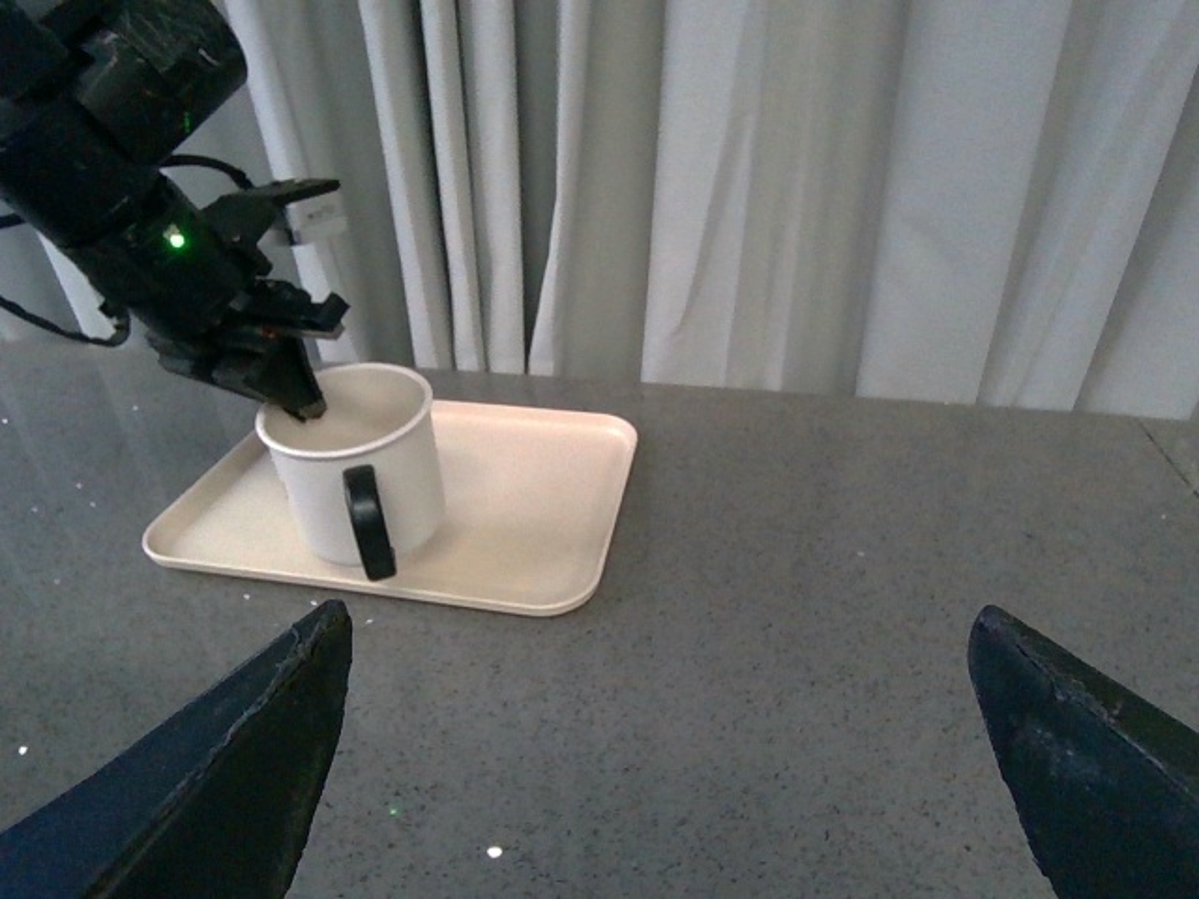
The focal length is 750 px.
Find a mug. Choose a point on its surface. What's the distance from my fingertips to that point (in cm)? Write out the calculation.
Where the fingertips would meet: at (658, 625), depth ≈ 10.0 cm
Mug: at (360, 472), depth ≈ 40.1 cm
Ahead = object depth − fingertip depth = 40.1 − 10.0 = 30.1 cm
Right of the fingertips ≈ -13.7 cm
Down from the fingertips ≈ -1.5 cm
Total distance = √(ahead² + right² + down²) = √(30.1² + (-13.7)² + (-1.5)²) = 33.1 cm
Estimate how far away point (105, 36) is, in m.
0.29
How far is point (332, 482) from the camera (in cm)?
41.5
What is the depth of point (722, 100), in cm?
52.1
